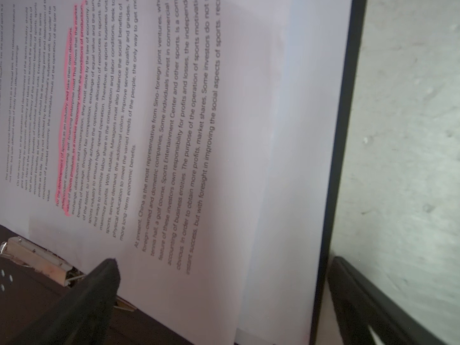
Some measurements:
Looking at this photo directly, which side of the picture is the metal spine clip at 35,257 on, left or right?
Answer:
Left
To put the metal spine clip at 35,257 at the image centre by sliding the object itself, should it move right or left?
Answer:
Right
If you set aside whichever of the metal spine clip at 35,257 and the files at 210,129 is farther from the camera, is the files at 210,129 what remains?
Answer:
Yes
